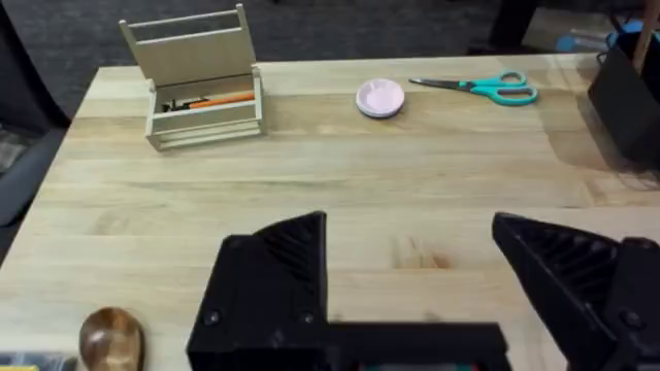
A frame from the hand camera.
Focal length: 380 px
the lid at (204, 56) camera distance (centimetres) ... 62
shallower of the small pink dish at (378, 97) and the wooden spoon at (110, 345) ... wooden spoon
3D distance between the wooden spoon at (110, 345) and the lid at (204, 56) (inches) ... 18
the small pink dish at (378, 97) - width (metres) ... 0.08
